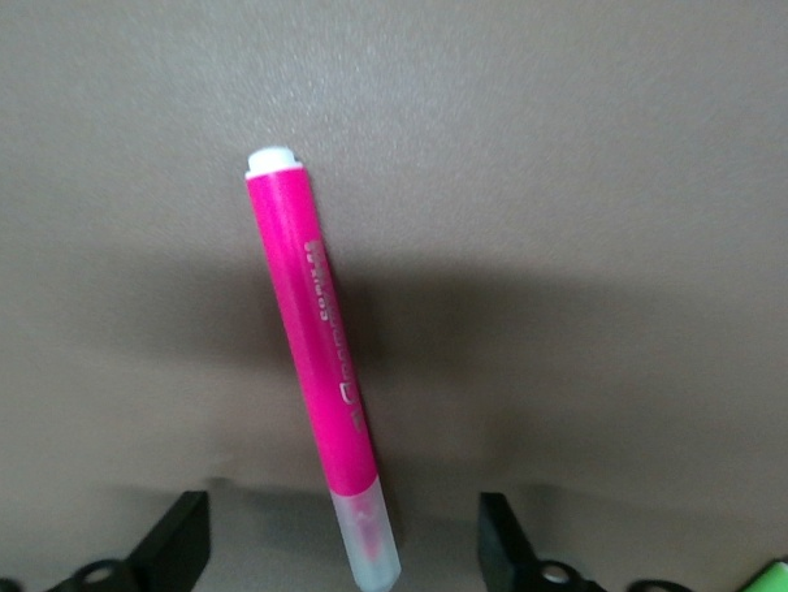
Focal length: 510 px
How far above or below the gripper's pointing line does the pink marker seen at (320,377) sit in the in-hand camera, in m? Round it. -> Looks like 0.05 meters up.
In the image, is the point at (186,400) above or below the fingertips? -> In the image, the point at (186,400) is above the fingertips.
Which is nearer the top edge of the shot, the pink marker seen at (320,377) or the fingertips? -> The pink marker seen at (320,377) is closer to the top edge than the fingertips.
